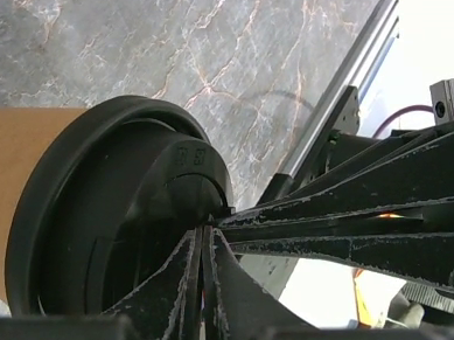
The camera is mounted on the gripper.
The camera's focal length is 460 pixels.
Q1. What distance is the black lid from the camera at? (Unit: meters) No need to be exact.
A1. 0.12m.

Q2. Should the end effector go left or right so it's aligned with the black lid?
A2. Left.

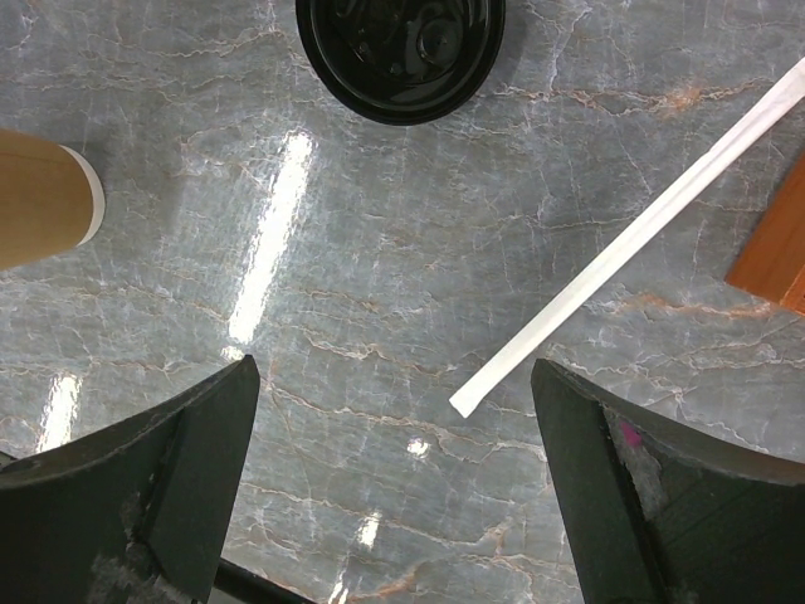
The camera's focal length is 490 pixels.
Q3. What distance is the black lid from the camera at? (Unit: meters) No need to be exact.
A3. 0.23m.

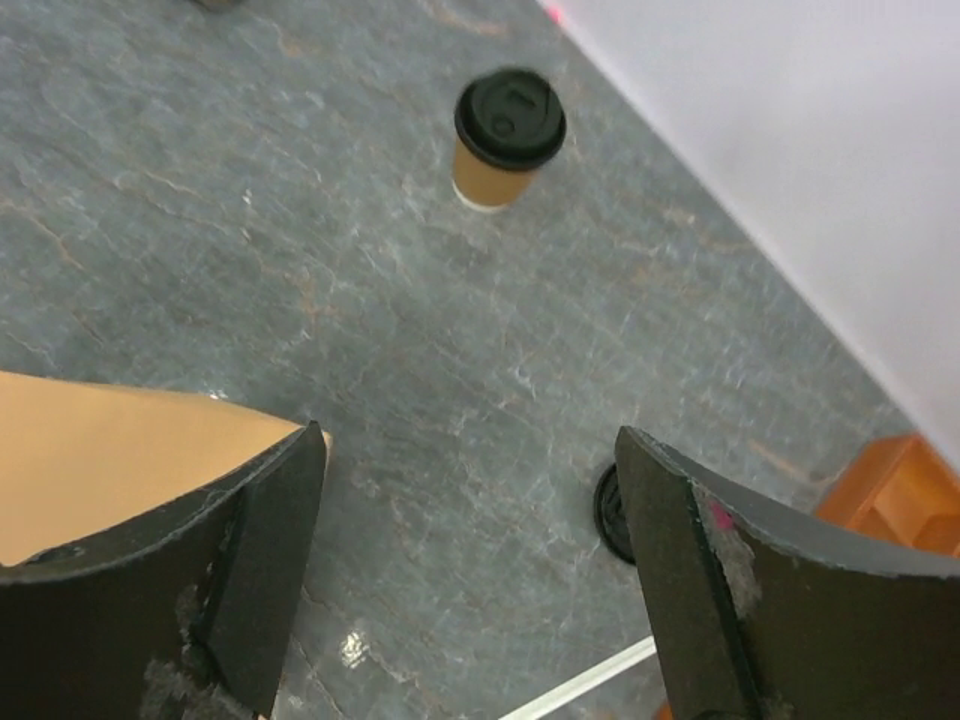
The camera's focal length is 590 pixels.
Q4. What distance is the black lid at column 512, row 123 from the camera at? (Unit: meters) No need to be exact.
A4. 0.44m.

